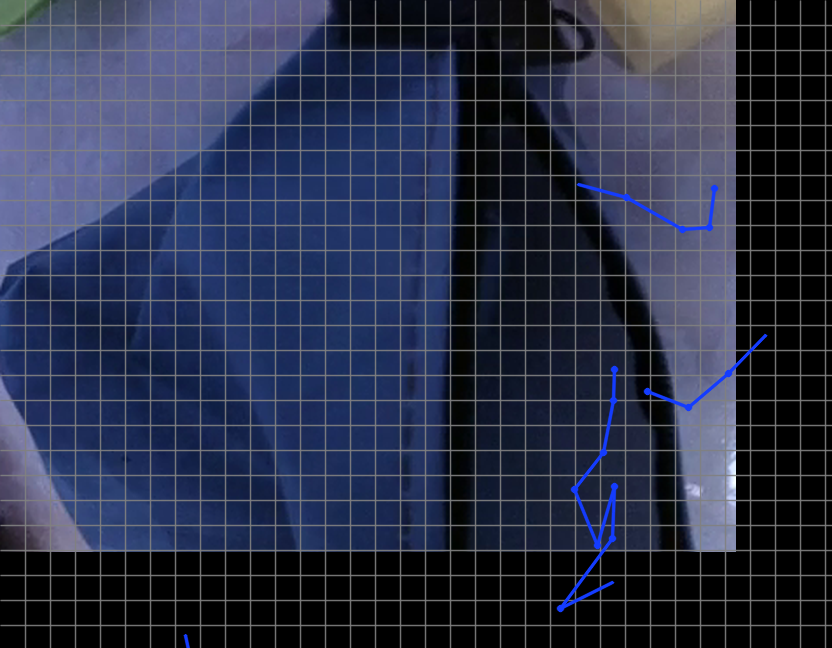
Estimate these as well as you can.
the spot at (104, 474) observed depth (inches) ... 5
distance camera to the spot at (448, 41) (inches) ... 3
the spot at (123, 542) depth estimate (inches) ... 5
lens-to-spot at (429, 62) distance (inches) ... 3
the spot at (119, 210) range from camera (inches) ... 5
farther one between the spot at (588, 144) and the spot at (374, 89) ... spot at (588, 144)
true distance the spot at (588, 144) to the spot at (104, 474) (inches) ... 5
